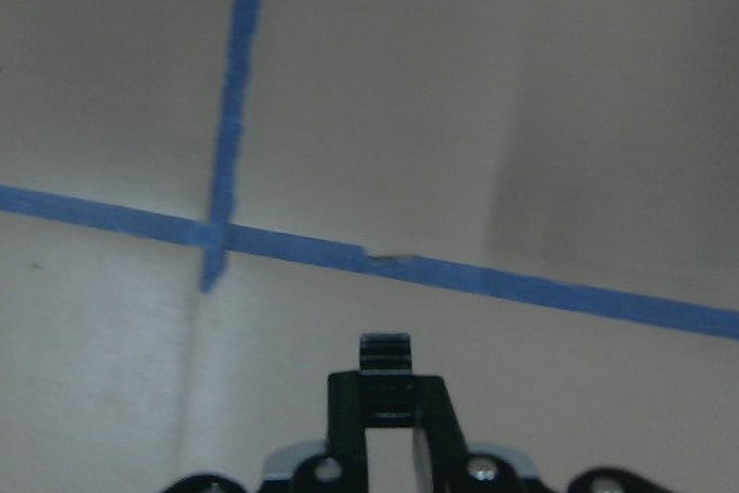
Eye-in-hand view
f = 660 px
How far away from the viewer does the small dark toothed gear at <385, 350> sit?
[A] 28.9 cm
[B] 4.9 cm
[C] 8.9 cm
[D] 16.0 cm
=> D
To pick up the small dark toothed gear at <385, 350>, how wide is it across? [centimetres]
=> 1.3 cm
